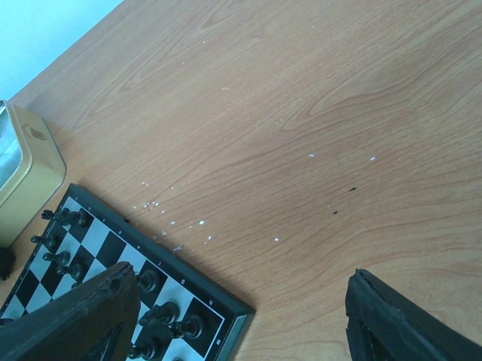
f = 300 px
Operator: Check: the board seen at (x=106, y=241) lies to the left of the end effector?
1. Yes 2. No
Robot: 1
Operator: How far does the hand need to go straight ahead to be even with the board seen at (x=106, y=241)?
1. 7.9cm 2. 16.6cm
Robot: 2
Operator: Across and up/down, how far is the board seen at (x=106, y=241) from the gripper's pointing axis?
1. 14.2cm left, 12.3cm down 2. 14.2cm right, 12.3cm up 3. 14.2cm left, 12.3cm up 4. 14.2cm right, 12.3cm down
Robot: 1
